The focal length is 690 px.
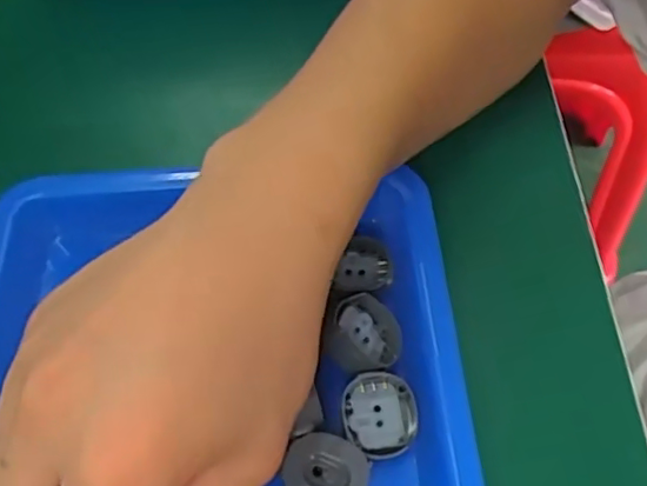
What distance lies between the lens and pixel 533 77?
1.032 feet

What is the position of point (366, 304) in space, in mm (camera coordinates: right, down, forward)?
(16, 23, 259)

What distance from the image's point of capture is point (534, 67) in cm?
31.4

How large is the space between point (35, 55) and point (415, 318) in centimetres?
33.7

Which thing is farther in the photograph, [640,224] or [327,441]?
[640,224]

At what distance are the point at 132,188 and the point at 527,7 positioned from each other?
17.5 cm

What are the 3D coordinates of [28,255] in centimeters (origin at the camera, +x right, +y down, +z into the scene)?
(-12.1, 0.5, 27.8)

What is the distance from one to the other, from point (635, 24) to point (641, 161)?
61.1cm

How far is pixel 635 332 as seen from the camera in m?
0.392

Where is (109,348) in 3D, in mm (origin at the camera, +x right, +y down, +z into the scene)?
(-53, 26, 170)

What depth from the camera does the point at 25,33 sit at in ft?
1.461

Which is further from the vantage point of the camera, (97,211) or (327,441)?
(97,211)

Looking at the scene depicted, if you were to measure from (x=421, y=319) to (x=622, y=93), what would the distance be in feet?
2.077

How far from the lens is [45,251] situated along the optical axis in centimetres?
28.0

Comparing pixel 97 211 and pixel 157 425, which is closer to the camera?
pixel 157 425

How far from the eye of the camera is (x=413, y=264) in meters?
0.272

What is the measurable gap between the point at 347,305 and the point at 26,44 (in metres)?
0.322

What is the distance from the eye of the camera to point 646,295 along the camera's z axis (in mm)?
413

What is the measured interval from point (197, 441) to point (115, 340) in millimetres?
32

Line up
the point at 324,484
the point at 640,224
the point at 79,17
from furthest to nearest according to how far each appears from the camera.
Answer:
the point at 640,224 > the point at 79,17 > the point at 324,484

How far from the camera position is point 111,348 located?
17.0 centimetres

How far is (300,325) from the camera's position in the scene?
18.8 centimetres

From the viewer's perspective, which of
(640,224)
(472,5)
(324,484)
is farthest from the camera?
(640,224)
